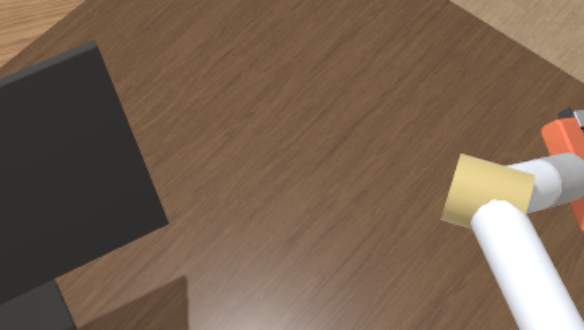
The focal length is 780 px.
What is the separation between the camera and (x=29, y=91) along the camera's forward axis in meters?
0.659

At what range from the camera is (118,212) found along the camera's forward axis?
871 millimetres

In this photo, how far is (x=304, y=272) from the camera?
1055 mm

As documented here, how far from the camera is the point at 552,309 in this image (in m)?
0.533

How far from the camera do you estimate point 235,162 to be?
1145mm

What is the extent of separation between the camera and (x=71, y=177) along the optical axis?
77.9 cm
